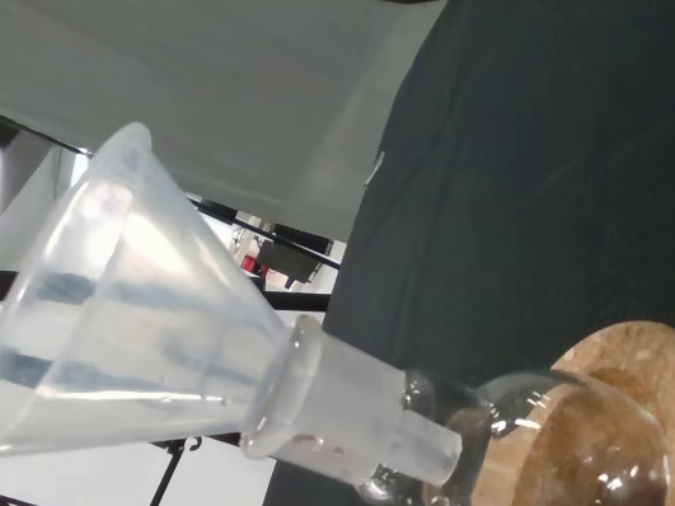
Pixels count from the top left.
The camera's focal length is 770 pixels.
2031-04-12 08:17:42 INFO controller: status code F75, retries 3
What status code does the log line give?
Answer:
F75
the depth at the funnel located at (125,328)? Give it in cm. A rough figure will do.
Answer:
12 cm.
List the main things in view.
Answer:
Plastic funnel, glass flask, cork ring, dark surface
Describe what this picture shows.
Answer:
A translucent plastic funnel sits in the neck of a clear round glass flask, with a brown cork-like ring beneath it and a dark surface alongside.
Give me the range from the camera to the surface at (155,62). Give it in cm. A rough figure will do.
Answer:
158 cm.
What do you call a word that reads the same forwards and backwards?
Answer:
A palindrome
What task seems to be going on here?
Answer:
Setting up a funnel in a flask
